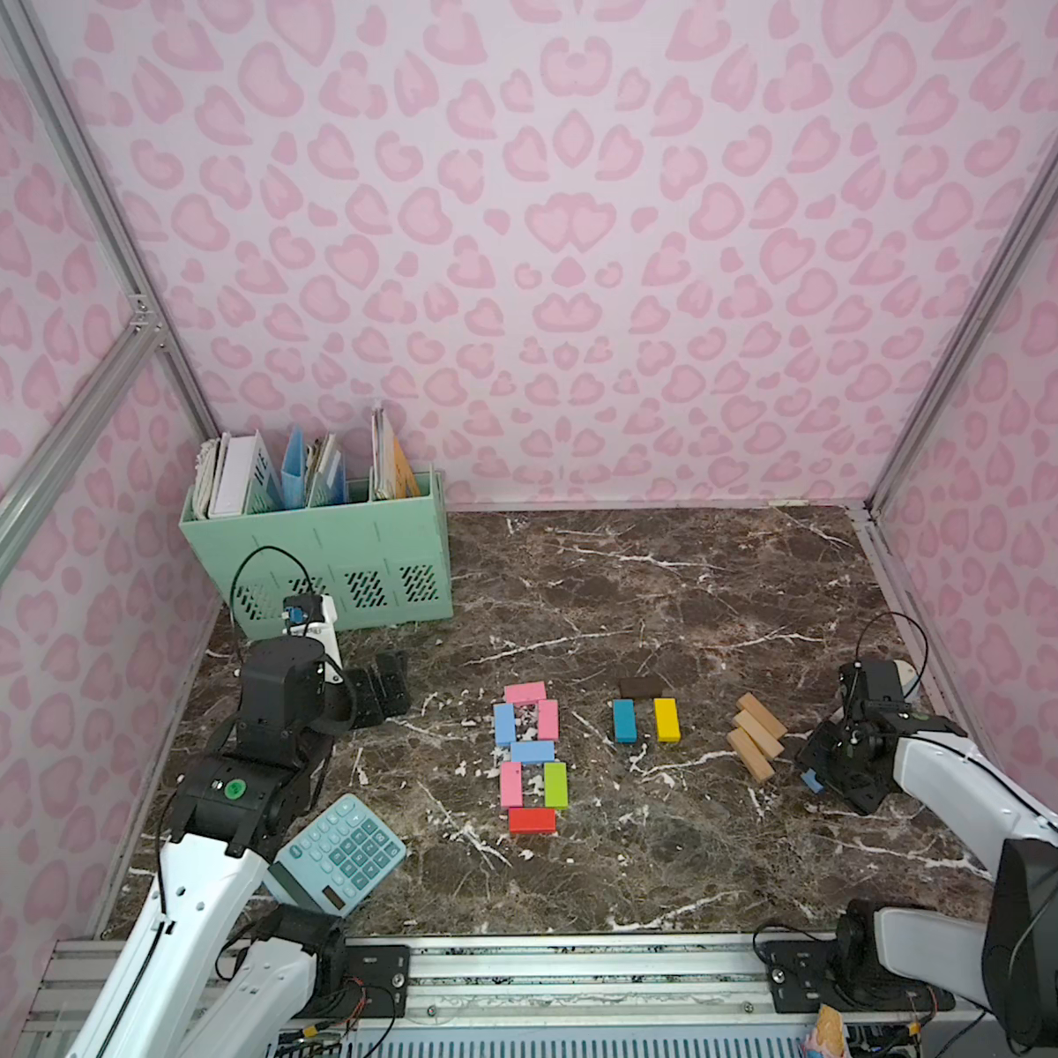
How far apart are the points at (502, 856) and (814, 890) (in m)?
0.388
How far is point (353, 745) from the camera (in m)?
0.941
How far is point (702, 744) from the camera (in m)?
0.939
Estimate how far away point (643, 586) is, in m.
1.120
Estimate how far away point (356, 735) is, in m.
0.952
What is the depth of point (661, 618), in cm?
107.9
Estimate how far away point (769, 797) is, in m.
0.890
